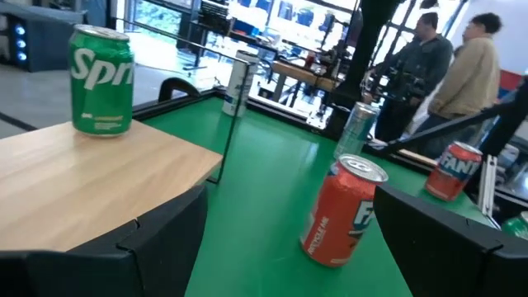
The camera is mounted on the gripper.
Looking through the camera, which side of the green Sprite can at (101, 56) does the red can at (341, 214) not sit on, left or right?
left
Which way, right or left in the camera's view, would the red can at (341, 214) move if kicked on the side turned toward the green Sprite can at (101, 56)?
right
